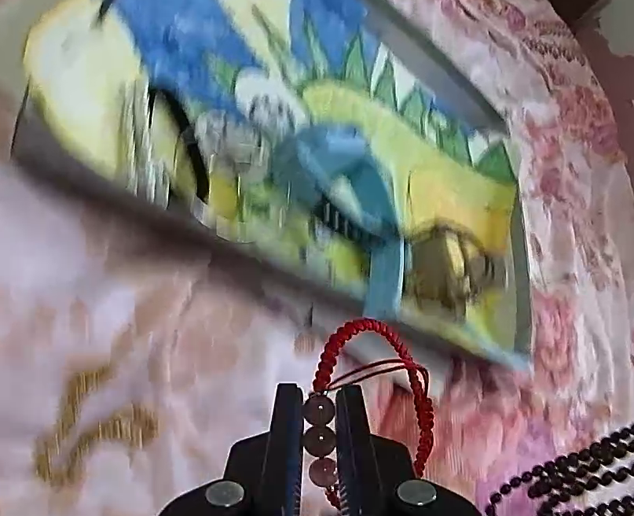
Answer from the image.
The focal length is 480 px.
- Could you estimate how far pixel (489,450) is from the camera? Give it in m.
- 0.268m
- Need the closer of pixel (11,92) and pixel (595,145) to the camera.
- pixel (11,92)
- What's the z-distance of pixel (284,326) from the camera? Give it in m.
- 0.234m
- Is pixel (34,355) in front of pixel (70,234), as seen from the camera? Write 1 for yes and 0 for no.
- 1
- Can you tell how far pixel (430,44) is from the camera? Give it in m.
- 0.380m
